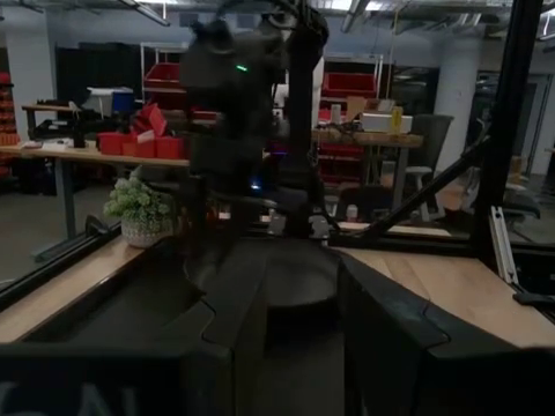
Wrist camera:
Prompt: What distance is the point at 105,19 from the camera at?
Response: 4.95 metres

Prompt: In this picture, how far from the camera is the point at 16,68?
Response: 4.96 metres

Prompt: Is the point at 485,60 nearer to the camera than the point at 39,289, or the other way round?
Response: the point at 39,289

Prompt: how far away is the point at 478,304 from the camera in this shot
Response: 0.56 metres

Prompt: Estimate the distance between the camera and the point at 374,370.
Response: 0.08 metres

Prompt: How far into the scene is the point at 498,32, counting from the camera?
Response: 4.60 metres

